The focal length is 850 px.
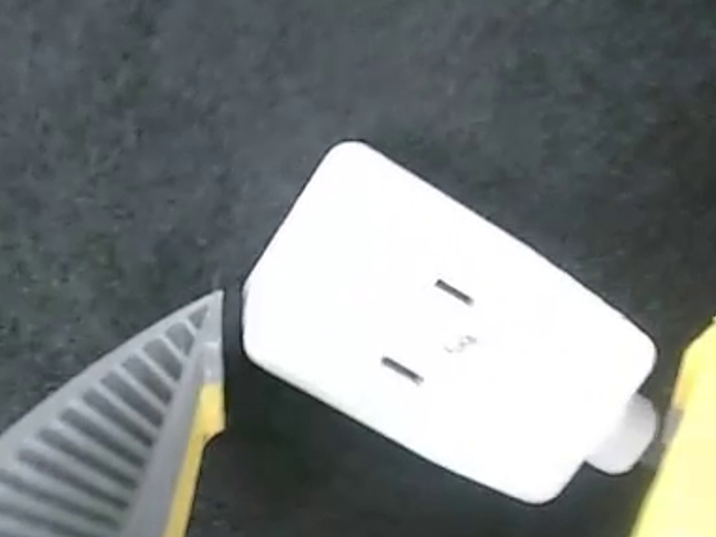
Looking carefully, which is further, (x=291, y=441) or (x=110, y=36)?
(x=291, y=441)

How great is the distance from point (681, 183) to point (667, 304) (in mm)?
19

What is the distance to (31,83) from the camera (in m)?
0.117

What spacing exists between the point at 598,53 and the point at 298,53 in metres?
0.043

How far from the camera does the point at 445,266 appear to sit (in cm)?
12.4

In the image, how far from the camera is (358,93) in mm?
123

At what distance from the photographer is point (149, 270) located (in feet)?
0.419

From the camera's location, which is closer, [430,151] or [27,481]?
[27,481]

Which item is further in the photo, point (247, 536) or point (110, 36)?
point (247, 536)

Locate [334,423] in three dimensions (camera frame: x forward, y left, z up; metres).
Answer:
(0.139, 0.004, -0.024)

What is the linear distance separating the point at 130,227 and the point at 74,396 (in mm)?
31

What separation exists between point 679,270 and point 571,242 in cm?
1.7

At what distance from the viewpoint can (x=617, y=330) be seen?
0.129 metres

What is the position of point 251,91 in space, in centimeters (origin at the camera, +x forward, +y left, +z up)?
(12.1, 1.5, 2.6)

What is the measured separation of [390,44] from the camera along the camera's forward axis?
12.2 centimetres

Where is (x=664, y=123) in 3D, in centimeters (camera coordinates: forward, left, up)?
(13.0, -4.5, 2.2)

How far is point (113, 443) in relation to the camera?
0.098m

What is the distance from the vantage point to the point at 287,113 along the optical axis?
12.3cm

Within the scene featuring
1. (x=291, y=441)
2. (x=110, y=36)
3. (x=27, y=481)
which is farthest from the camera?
(x=291, y=441)

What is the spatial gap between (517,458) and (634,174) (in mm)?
46

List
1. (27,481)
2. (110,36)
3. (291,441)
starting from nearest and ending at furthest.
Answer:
(27,481), (110,36), (291,441)

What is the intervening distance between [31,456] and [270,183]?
0.170ft

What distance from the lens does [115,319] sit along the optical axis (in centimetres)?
12.9
